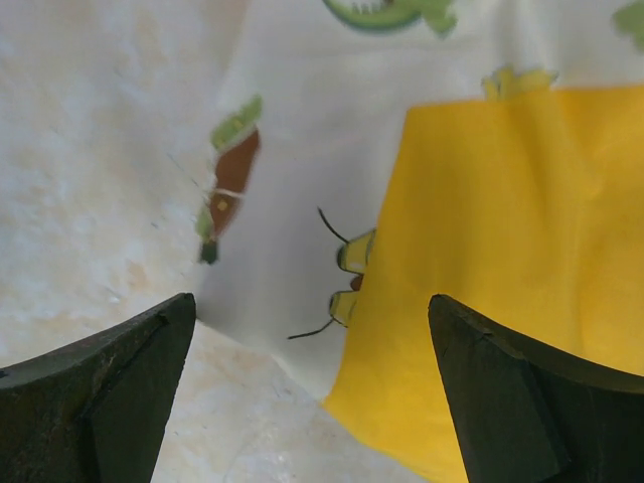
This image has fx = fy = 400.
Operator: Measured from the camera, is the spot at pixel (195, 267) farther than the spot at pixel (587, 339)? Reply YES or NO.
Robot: YES
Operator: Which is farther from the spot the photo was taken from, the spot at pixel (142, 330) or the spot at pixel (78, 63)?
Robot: spot at pixel (78, 63)
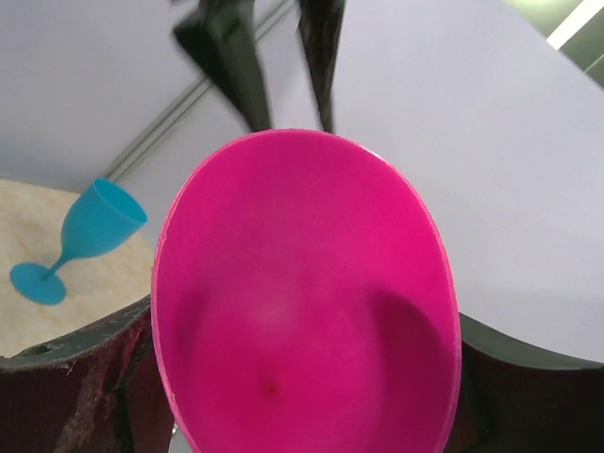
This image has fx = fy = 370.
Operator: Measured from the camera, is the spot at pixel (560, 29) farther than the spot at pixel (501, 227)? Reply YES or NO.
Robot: YES
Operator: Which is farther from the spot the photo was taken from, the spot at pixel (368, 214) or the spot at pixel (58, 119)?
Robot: spot at pixel (58, 119)
